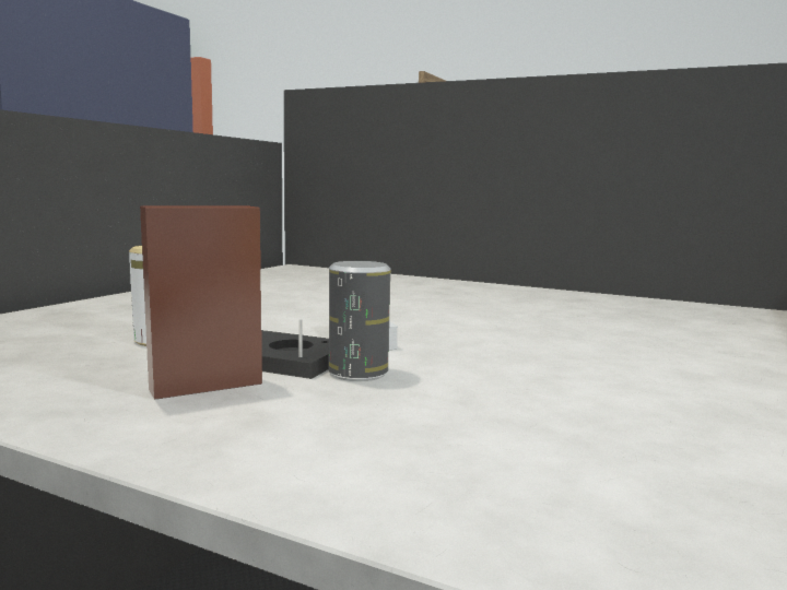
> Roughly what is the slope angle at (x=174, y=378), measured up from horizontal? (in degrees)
90°
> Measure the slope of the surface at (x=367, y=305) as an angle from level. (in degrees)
90°
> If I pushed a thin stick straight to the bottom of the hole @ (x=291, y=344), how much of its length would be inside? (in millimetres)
10 millimetres
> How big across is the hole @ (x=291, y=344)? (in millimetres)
52 millimetres
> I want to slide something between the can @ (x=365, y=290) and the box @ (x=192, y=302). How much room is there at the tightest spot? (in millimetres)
74 millimetres
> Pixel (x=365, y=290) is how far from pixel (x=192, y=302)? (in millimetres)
170 millimetres
